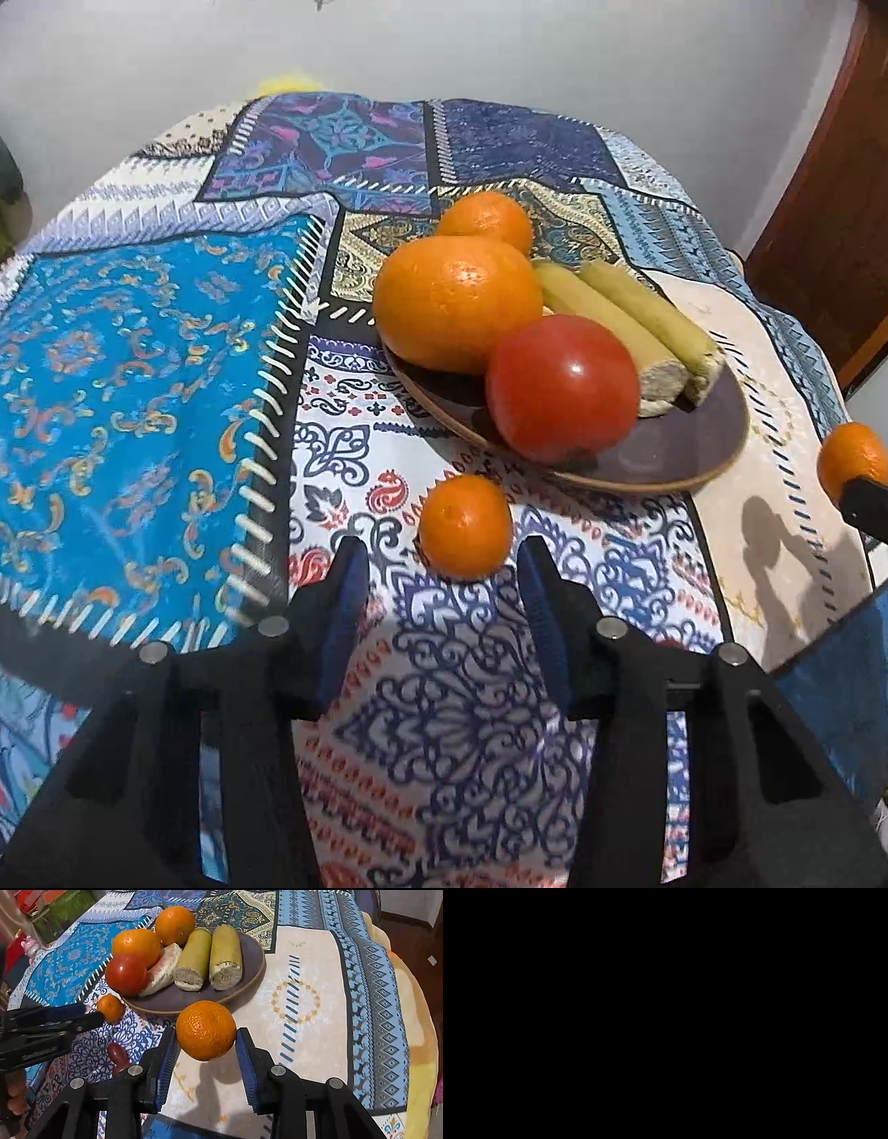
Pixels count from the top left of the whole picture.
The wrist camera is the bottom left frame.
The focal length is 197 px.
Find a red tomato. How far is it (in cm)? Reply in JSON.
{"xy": [126, 974], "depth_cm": 19.1}
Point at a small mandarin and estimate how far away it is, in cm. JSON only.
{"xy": [111, 1008], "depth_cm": 21.6}
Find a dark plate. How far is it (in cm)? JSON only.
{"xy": [255, 963], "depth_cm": 22.2}
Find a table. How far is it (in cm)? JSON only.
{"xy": [353, 966], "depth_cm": 19.3}
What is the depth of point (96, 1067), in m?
0.19
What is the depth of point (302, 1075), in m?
0.14
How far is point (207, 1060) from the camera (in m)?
0.11
